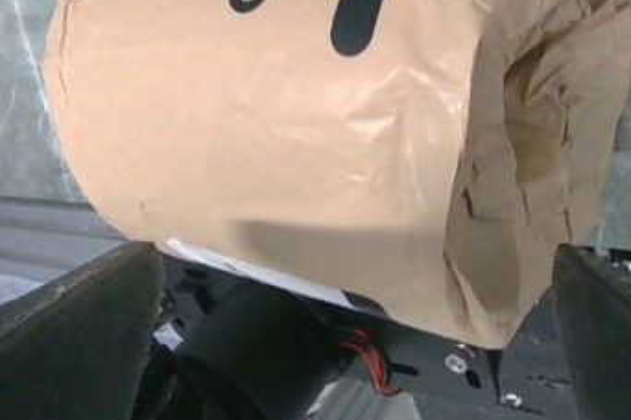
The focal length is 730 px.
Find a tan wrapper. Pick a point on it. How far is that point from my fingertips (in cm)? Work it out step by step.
Where the fingertips would meet: at (387, 263), depth: about 14.9 cm
Tan wrapper: at (360, 98), depth: about 13.6 cm
Forward = object depth - fingertip depth = 13.6 - 14.9 = -1.3 cm
Right of the fingertips: about -0.5 cm
Down from the fingertips: about -3.3 cm
Total distance = sqrt(forward^2 + right^2 + down^2) = sqrt((-1.3)^2 + (-0.5)^2 + (-3.3)^2) = 3.6 cm
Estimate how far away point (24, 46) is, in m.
0.352
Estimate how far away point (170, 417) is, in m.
0.239
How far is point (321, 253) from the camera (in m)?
0.153
